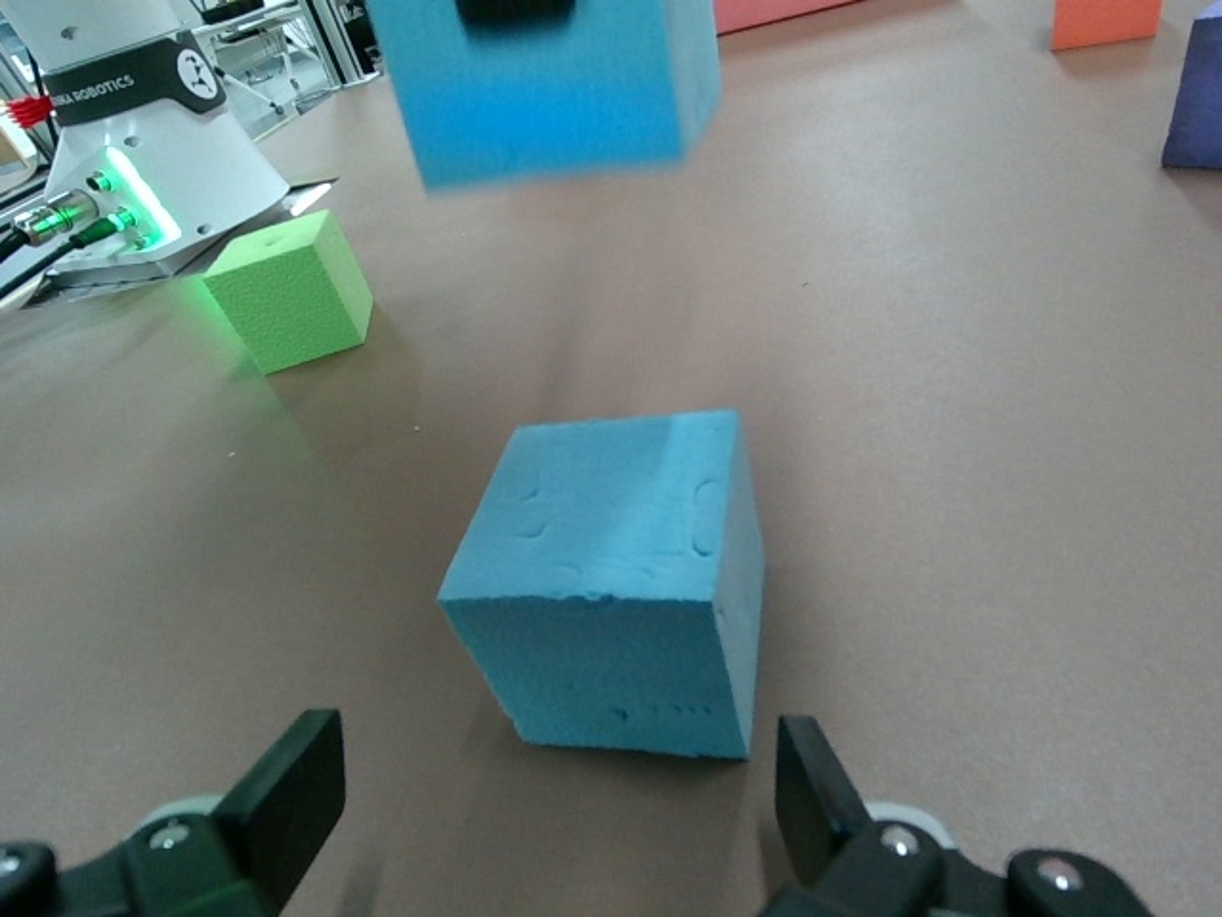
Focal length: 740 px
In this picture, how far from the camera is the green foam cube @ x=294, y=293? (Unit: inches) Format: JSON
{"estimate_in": 14.9}
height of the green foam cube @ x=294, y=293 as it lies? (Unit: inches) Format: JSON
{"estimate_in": 2.4}
